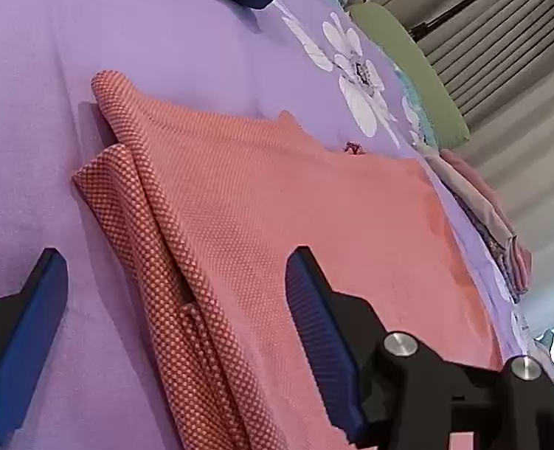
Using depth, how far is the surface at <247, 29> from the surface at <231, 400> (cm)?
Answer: 27.6 centimeters
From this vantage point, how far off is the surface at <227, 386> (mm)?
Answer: 116 millimeters
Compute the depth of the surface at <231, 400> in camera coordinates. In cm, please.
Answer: 11.5 centimeters
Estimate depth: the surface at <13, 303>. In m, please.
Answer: 0.084 meters
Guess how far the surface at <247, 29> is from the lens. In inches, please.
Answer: 12.4 inches
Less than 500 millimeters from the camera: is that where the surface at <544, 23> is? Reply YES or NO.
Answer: NO
